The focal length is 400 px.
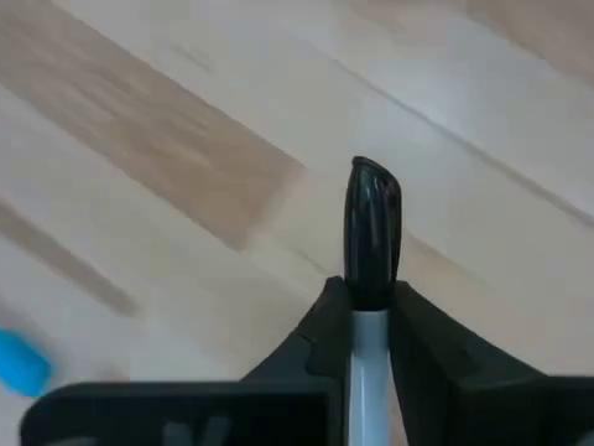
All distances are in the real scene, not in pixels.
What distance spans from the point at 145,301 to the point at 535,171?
0.169 metres

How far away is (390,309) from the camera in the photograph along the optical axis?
9.1 centimetres

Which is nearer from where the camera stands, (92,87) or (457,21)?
(457,21)

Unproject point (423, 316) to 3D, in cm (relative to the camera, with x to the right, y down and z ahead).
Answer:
(2.6, 1.9, 8.1)

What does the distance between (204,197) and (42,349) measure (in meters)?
0.100

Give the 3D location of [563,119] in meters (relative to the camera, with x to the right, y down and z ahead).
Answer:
(0.104, -0.040, 0.148)

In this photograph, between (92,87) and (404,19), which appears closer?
(404,19)

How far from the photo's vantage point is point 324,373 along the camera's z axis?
0.060 metres

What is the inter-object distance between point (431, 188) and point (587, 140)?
0.062 metres

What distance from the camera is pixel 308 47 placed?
6.68 inches

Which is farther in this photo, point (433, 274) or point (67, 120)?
point (67, 120)

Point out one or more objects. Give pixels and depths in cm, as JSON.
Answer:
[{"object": "black cap", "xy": [373, 223], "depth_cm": 9.9}]

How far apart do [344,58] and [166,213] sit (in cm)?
10.0

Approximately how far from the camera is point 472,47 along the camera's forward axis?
15.7cm

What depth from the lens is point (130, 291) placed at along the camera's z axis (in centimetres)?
17.9

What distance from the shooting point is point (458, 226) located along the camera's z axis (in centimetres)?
15.4

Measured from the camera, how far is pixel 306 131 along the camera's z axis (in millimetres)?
168

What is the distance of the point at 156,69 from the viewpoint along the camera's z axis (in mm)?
182
